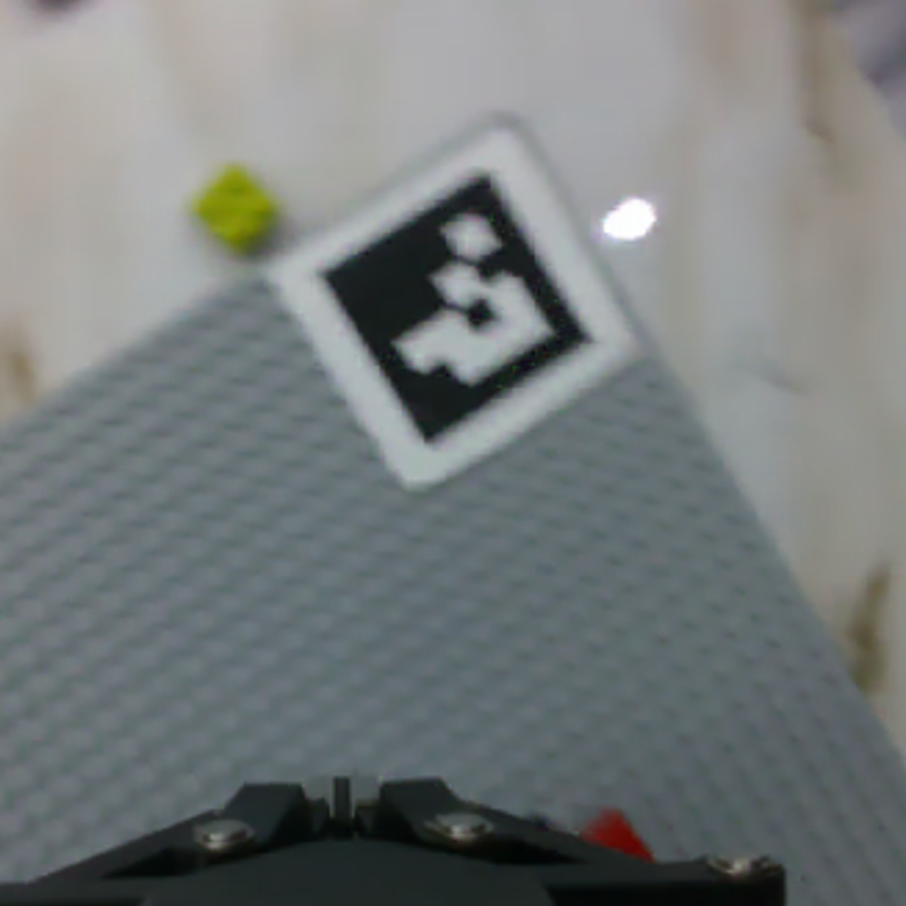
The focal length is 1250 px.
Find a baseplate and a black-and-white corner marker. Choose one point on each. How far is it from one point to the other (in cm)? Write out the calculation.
Baseplate: pixel (156, 613), depth ≈ 30.5 cm
Black-and-white corner marker: pixel (447, 295), depth ≈ 30.8 cm
Difference across the image ≈ 10.6 cm
Depth difference = 30.8 − 30.5 = 0.3 cm
Distance = √(difference across the image² + depth difference²) = √(10.6² + 0.3²) = 10.6 cm
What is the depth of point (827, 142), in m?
0.320
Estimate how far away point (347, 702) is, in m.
0.311
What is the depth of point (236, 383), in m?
0.304
